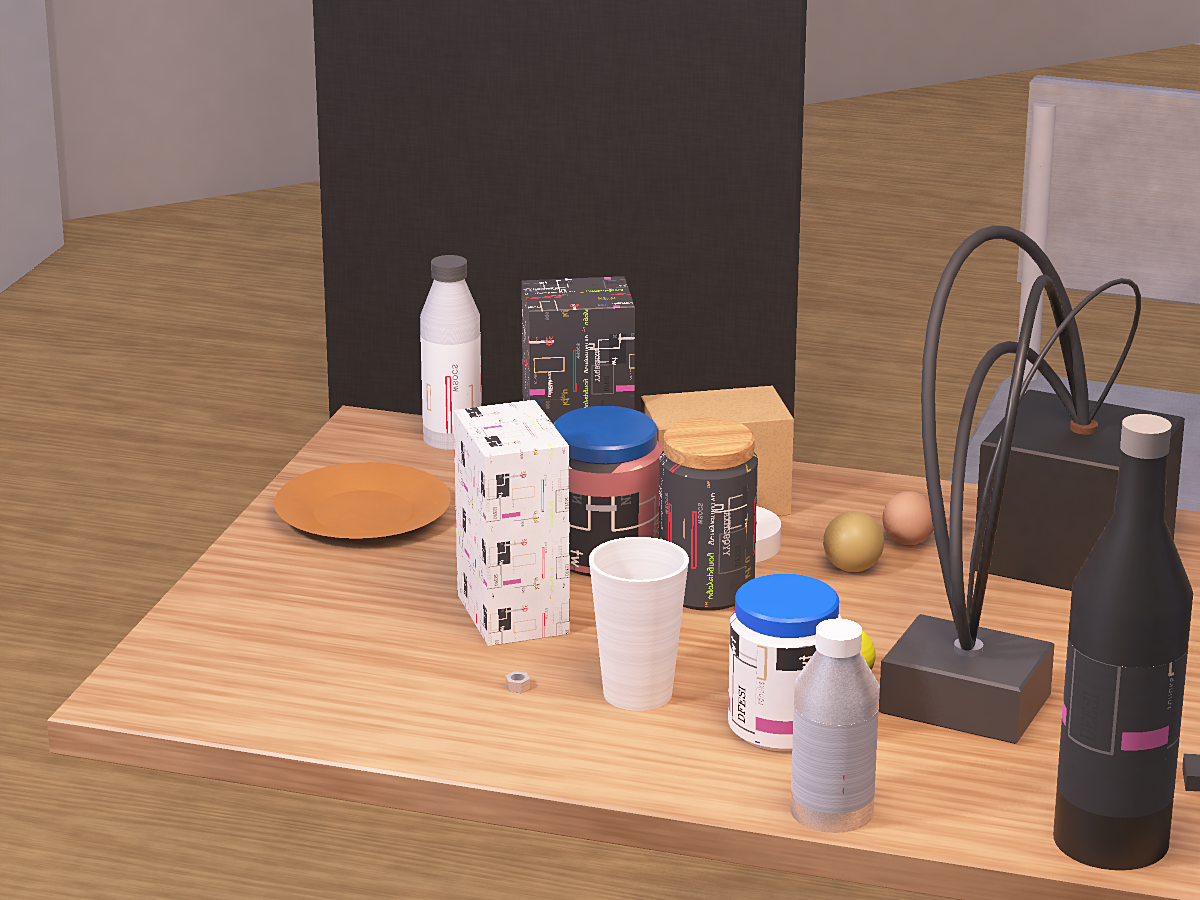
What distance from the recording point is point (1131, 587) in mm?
1835

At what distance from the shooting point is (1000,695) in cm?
204.7

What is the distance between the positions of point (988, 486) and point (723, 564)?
0.25 metres

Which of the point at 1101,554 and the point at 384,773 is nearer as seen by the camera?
the point at 1101,554

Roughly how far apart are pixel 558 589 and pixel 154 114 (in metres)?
3.55

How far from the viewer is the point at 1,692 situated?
3910mm

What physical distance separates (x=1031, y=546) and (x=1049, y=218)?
1417 mm

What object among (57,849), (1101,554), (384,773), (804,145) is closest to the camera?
(1101,554)

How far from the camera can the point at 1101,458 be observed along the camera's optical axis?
2.23m

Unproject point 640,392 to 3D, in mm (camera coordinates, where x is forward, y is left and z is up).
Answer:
(4433, -61, 87)

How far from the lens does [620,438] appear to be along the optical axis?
225.7cm

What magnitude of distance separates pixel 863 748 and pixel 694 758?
0.503 ft

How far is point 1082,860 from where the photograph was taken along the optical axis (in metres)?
1.92

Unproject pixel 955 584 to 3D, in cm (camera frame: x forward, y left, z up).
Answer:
(203.0, -24.5, -9.3)

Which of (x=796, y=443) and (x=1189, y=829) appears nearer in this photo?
(x=1189, y=829)

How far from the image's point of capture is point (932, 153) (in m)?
5.92

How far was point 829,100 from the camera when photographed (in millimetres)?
6233
